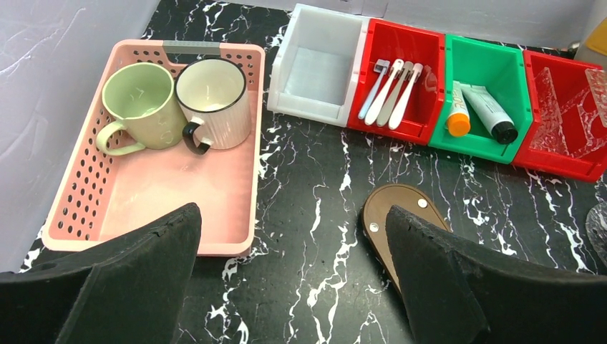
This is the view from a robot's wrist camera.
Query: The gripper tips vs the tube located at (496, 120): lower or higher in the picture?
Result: lower
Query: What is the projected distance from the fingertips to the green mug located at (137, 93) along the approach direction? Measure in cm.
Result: 26.9 cm
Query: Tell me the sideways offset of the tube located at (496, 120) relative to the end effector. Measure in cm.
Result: 28.1 cm to the right
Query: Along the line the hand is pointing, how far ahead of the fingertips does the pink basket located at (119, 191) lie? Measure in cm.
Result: 16.2 cm
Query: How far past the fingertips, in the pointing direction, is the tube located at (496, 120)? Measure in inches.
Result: 9.9 in
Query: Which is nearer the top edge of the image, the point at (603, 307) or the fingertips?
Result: the fingertips
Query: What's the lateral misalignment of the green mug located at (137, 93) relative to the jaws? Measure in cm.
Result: 21.5 cm to the left
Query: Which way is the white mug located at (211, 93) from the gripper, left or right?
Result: left
